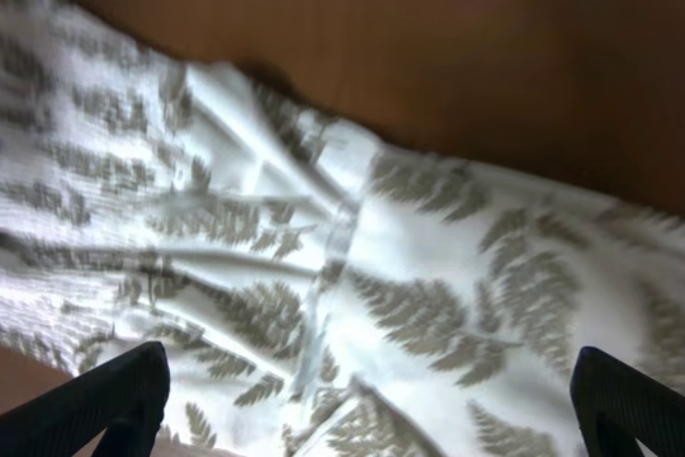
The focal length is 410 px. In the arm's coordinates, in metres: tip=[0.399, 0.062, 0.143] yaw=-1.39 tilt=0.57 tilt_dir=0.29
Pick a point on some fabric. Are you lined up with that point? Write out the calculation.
Fabric: pixel (374, 286)
Spot straight below the gripper: (386, 324)
Gap right in the picture ~ -0.006 m
Gap up in the picture ~ 0.020 m
Picture right, in the arm's axes = (cos(yaw), sin(yaw)) = (cos(-1.39), sin(-1.39)) = (0.180, -0.984)
Picture up, in the arm's axes = (-sin(yaw), cos(yaw)) = (0.984, 0.180)
Move = gap right * picture right + gap up * picture up = -0.006 * (0.180, -0.984) + 0.020 * (0.984, 0.180) = (0.019, 0.010) m
Goal = tip + move = (0.399, 0.062) + (0.019, 0.010) = (0.418, 0.072) m
Distance to move = sqrt(0.019**2 + 0.010**2) = 0.021 m
Lined up (within 0.02 m)? 0.021 >= 0.02, so no
